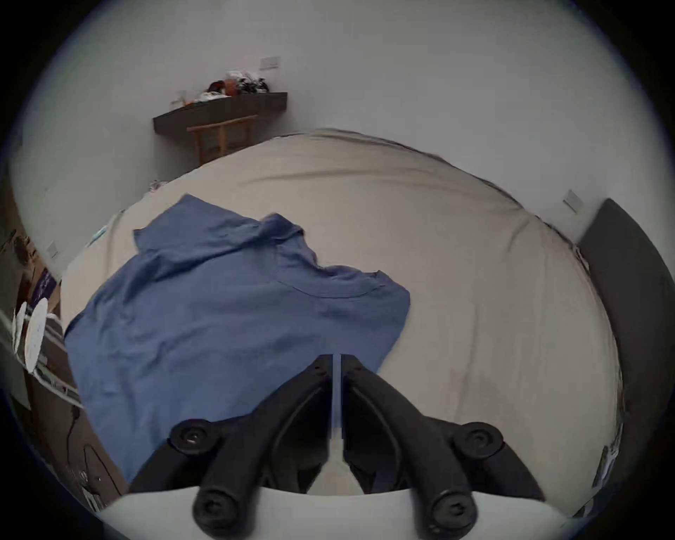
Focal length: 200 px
farther from camera: the surface at (x=418, y=139) than the surface at (x=197, y=238)? Yes or no?
yes

Say which is nearer to the lens: the surface at (x=287, y=135) or the surface at (x=448, y=263).
surface at (x=448, y=263)

If I drew a straight line from the surface at (x=418, y=139) to the surface at (x=448, y=263), how long would it be, in centimeters? Digits only.
97.9

Ranking the surface at (x=459, y=294) and the surface at (x=339, y=182) by distance from the camera, which comes out farther?
surface at (x=339, y=182)

Give me the depth of the surface at (x=214, y=129). [centimeters] Digits only.
75.0

Measure the straight-line distance from the surface at (x=459, y=294) to the surface at (x=339, y=182). [centimeters] Digits only.
38.8

Say how far the surface at (x=214, y=129) is from the surface at (x=197, y=238). [centimeters] Digits only.
92.2

